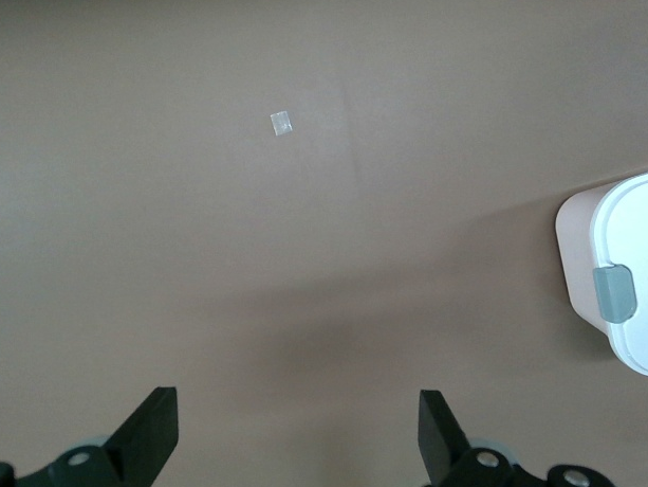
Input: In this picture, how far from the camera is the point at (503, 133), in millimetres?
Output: 560 mm from the camera.
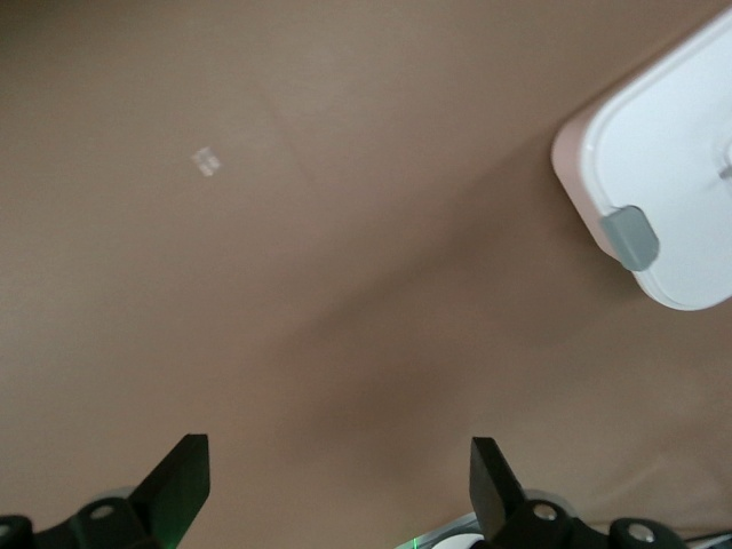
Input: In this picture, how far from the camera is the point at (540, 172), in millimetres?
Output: 518 mm from the camera.
